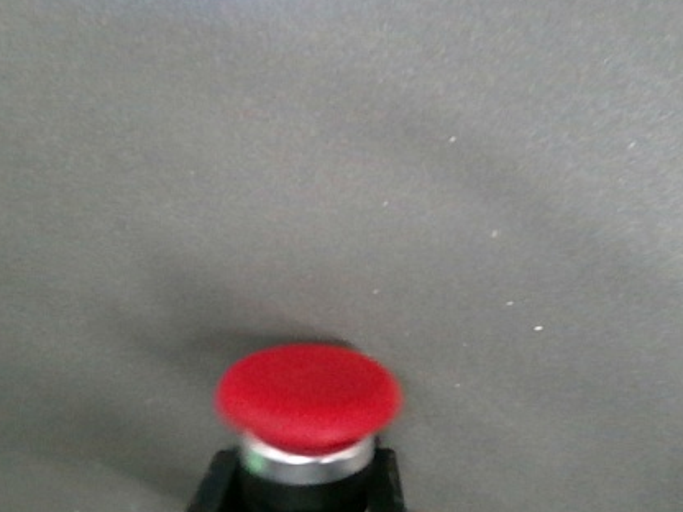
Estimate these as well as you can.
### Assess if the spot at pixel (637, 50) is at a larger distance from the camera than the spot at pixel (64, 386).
No.

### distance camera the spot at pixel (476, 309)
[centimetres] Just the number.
14.8

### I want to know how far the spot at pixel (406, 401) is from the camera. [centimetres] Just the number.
15.4

